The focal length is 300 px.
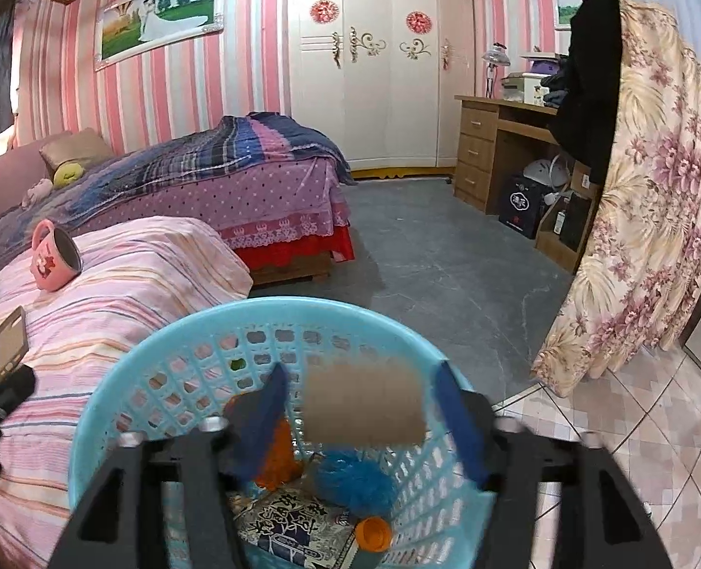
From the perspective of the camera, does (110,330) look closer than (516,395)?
Yes

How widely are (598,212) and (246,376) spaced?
620mm

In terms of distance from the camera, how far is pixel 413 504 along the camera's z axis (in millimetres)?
191

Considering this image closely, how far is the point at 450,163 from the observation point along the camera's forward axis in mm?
2434

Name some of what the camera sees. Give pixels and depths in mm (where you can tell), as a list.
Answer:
- light blue mesh basket [114,406]
- floral curtain [652,235]
- blue scrubby ball [359,484]: 251 mm
- printed wrapper [300,528]: 224 mm
- wooden desk [496,142]: 1470 mm

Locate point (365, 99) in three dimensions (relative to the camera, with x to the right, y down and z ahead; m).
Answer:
(0.102, -1.411, 1.988)

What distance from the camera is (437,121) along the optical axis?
86.63 inches

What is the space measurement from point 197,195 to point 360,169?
5.705 feet

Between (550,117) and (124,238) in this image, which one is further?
(550,117)

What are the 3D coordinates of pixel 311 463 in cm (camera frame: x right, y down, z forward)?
(-4.3, 19.0, 27.9)

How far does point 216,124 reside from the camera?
2.282m

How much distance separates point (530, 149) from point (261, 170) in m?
1.632

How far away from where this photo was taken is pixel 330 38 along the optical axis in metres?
1.651

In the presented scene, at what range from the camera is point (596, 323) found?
472mm

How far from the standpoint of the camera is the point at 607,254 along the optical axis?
1.367 feet

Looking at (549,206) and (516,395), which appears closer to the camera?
(516,395)

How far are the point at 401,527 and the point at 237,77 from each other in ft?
9.857

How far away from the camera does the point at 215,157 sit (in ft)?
2.725
